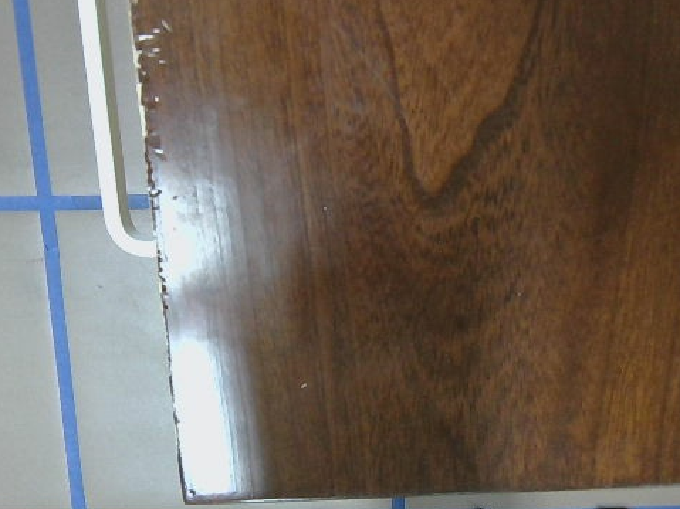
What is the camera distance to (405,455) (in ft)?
0.817

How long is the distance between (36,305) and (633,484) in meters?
0.392

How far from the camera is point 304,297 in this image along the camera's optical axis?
0.781ft

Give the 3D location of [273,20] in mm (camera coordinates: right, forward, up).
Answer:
(-22, 220, 77)

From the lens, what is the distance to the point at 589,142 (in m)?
0.227

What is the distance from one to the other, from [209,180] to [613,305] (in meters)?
0.152

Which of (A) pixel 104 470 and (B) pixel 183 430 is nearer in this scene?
(B) pixel 183 430

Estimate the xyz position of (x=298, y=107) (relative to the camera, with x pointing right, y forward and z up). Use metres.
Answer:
(-0.014, 0.225, 0.050)

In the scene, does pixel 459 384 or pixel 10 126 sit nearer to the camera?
pixel 459 384

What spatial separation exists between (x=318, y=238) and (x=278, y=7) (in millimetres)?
78

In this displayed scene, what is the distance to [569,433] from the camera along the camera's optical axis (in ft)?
0.809

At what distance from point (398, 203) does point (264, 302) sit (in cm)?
6.0

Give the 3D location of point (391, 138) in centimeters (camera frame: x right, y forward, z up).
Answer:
(1.7, 22.7, 4.0)

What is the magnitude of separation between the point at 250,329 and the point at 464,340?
7.9 cm

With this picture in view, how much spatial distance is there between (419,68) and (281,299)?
0.306 ft

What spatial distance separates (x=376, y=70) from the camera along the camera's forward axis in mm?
223

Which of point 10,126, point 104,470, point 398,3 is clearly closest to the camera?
point 398,3

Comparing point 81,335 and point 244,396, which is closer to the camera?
point 244,396

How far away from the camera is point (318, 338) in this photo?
0.790 feet

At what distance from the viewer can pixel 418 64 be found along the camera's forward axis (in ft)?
0.729

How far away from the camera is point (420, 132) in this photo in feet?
0.743

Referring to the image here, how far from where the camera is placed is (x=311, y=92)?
0.224 metres

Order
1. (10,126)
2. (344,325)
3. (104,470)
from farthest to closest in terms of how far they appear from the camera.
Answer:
(104,470)
(10,126)
(344,325)
